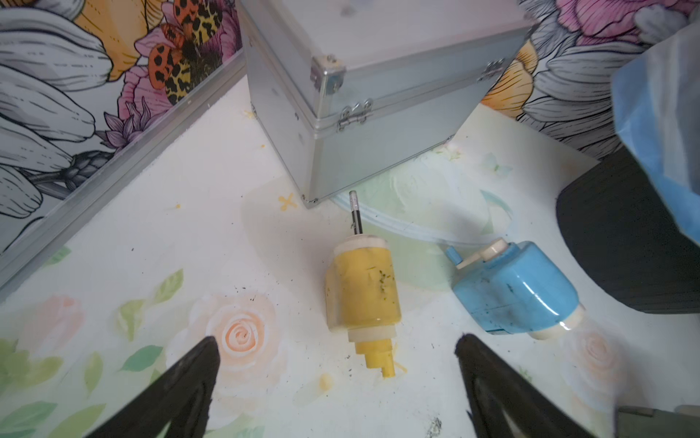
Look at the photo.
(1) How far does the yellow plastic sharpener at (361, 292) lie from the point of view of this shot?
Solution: roughly 17.1 centimetres
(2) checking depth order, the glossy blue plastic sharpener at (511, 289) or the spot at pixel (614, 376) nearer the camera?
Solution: the glossy blue plastic sharpener at (511, 289)
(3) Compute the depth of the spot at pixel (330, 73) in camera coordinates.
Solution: roughly 14.8 centimetres
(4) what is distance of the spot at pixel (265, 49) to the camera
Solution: roughly 20.6 centimetres
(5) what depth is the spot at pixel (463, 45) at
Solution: roughly 20.3 centimetres
